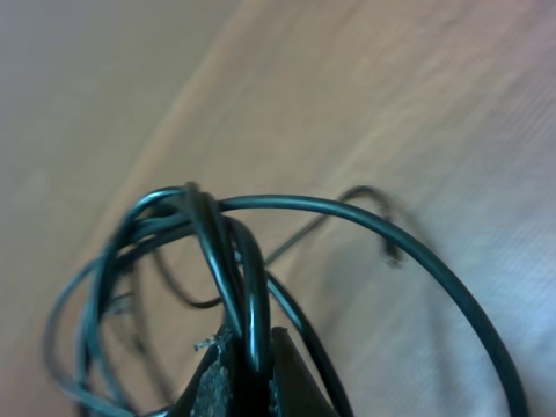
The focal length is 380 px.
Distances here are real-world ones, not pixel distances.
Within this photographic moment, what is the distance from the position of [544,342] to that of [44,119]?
1.944ft

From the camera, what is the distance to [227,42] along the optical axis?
1.729 feet

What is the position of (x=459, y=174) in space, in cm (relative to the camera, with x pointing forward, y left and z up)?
(23.2, -11.0, 2.1)

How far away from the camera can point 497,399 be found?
0.180 meters

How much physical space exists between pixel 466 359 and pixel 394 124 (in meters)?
0.163

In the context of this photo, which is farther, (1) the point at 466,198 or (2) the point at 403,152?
(2) the point at 403,152

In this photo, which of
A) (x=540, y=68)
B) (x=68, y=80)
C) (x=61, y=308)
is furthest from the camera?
(x=61, y=308)

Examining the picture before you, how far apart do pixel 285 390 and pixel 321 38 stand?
0.376m

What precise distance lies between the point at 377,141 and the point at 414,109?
3.4cm

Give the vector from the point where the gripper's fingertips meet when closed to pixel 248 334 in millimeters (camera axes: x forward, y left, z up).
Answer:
(-16, 3, 8)

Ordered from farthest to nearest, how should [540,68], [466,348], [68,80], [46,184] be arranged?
[46,184] > [68,80] > [540,68] > [466,348]

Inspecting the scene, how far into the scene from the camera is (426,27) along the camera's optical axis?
290mm

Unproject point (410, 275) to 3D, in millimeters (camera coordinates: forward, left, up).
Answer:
(230, -80, -40)

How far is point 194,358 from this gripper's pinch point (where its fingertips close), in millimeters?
269

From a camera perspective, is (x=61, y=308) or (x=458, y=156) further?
(x=61, y=308)

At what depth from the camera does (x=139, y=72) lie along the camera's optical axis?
539 mm

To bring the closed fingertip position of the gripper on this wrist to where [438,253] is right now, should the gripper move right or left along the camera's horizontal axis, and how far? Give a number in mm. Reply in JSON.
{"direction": "right", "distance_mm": 97}

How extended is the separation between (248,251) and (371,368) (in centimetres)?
16.6

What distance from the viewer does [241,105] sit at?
1.434ft

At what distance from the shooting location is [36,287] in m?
0.621

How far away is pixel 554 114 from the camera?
0.208 m

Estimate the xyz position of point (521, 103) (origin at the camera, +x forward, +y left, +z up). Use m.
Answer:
(0.221, -0.141, 0.061)

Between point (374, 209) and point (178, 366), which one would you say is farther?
point (178, 366)

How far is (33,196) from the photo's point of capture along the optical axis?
1.810 feet

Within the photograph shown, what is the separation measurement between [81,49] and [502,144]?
20.18 inches

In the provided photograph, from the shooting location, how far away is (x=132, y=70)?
21.03 inches

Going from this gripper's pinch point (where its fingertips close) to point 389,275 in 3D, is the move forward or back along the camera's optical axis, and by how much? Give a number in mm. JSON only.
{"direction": "forward", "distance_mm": 143}
